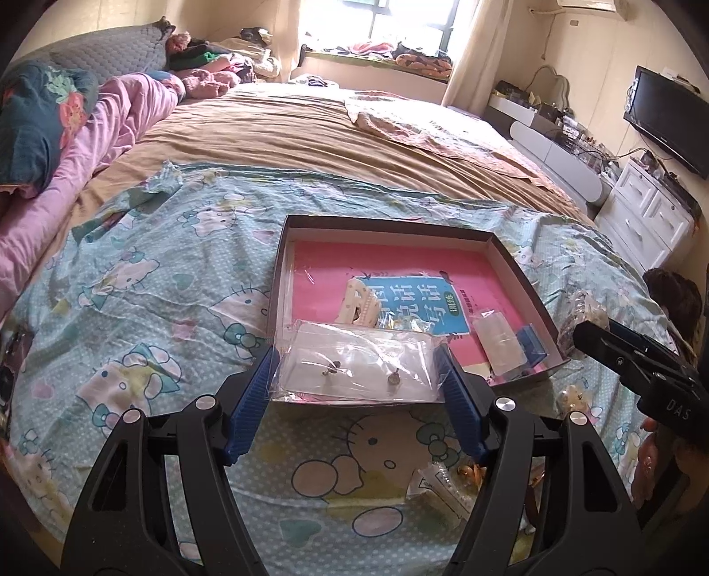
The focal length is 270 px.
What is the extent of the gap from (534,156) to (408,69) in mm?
1480

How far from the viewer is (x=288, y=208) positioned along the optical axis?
385mm

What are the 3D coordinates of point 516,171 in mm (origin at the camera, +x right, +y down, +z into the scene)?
(544, -373, 739)

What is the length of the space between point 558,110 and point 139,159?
273.6 cm

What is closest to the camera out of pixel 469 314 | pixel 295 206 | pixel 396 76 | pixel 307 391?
pixel 307 391

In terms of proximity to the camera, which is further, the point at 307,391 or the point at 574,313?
the point at 574,313

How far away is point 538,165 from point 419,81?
1454mm

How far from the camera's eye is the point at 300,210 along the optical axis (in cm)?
38.5

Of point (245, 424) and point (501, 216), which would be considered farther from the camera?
point (501, 216)

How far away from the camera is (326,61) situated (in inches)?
78.11

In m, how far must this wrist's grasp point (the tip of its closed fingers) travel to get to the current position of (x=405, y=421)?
0.119

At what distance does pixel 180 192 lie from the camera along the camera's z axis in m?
0.376

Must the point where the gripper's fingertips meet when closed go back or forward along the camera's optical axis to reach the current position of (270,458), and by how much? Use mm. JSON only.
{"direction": "forward", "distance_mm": 34}

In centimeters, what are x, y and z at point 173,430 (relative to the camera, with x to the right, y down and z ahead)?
(-5.7, 4.6, 6.2)

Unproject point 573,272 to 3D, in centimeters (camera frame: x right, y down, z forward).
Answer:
(42.2, -2.1, 40.1)

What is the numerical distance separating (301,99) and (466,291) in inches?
43.13

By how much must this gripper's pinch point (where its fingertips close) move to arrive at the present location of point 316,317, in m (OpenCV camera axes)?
(-0.036, -0.001, 0.130)

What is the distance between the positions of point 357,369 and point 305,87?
1612mm

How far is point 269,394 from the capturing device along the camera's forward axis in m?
0.098

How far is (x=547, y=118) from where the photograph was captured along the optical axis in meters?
1.575

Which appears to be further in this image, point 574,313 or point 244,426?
point 574,313

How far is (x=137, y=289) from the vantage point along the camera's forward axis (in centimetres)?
24.2

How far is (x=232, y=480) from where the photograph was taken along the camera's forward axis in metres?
0.145

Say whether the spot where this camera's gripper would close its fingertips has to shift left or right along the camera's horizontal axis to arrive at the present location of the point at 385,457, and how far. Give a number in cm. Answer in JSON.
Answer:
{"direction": "right", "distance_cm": 2.5}

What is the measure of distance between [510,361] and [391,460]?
153 millimetres

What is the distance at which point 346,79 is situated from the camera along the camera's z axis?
2111 mm

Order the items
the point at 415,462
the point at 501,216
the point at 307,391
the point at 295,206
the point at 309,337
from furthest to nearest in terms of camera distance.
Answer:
1. the point at 501,216
2. the point at 295,206
3. the point at 415,462
4. the point at 309,337
5. the point at 307,391
